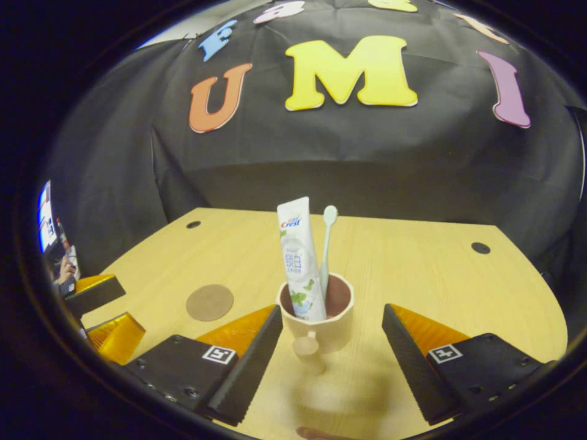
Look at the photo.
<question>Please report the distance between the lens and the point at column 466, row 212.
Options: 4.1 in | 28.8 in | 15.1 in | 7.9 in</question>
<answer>15.1 in</answer>
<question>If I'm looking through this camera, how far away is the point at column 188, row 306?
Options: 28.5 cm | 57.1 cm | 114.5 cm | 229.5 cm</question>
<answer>28.5 cm</answer>
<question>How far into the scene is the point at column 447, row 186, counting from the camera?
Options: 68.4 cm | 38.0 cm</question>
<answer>38.0 cm</answer>
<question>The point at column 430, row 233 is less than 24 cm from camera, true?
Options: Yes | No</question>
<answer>No</answer>
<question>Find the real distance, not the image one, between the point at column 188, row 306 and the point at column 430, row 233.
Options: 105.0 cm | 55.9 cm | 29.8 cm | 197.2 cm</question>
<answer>55.9 cm</answer>
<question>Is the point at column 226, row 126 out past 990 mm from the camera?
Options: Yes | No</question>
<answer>No</answer>
